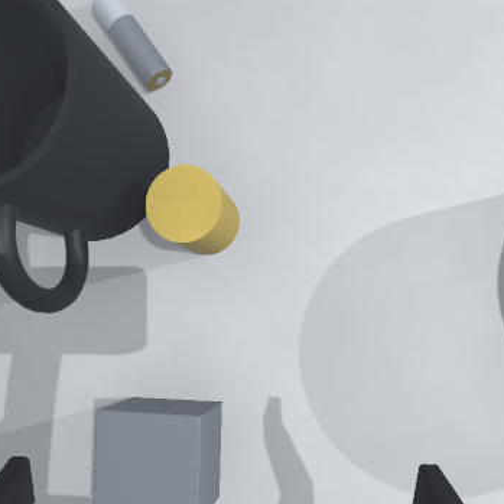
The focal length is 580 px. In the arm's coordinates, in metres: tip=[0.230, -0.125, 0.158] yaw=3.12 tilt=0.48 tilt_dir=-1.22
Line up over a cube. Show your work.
Cube: at (158, 461)
Going straight down, the gripper lands at: (284, 399)
Gap right in the picture ≈ -0.047 m
Gap up in the picture ≈ -0.021 m
Picture right, in the arm's axes = (cos(yaw), sin(yaw)) = (cos(3.12), sin(3.12)) = (-1.000, 0.022)
Picture up, in the arm's axes = (-sin(yaw), cos(yaw)) = (-0.022, -1.000)
Move = gap right · picture right + gap up · picture up = -0.047 · (-1.000, 0.022) + (-0.021) · (-0.022, -1.000) = (0.047, 0.020) m
Target = tip + move = (0.230, -0.125) + (0.047, 0.020) = (0.277, -0.105) m
Length of the move = √(0.047² + 0.020²) = 0.051 m
Lined up before moving (within 0.02 m)? 0.051 ≥ 0.02, so no
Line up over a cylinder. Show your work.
Cylinder: at (192, 210)
Going straight down, the gripper lands at: (284, 399)
Gap right in the picture ≈ -0.035 m
Gap up in the picture ≈ 0.079 m
Picture right, in the arm's axes = (cos(yaw), sin(yaw)) = (cos(3.12), sin(3.12)) = (-1.000, 0.022)
Picture up, in the arm's axes = (-sin(yaw), cos(yaw)) = (-0.022, -1.000)
Move = gap right · picture right + gap up · picture up = -0.035 · (-1.000, 0.022) + 0.079 · (-0.022, -1.000) = (0.033, -0.080) m
Target = tip + move = (0.230, -0.125) + (0.033, -0.080) = (0.263, -0.205) m
Length of the move = √(0.033² + (-0.080)²) = 0.087 m
Lined up before moving (within 0.02 m)? 0.087 ≥ 0.02, so no
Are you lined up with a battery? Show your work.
Battery: at (132, 39)
Going straight down, the gripper lands at: (284, 399)
Gap right in the picture ≈ -0.074 m
Gap up in the picture ≈ 0.165 m
Picture right, in the arm's axes = (cos(yaw), sin(yaw)) = (cos(3.12), sin(3.12)) = (-1.000, 0.022)
Picture up, in the arm's axes = (-sin(yaw), cos(yaw)) = (-0.022, -1.000)
Move = gap right · picture right + gap up · picture up = -0.074 · (-1.000, 0.022) + 0.165 · (-0.022, -1.000) = (0.070, -0.167) m
Target = tip + move = (0.230, -0.125) + (0.070, -0.167) = (0.300, -0.292) m
Length of the move = √(0.070² + (-0.167)²) = 0.181 m
Lined up (within 0.02 m)? 0.181 ≥ 0.02, so no
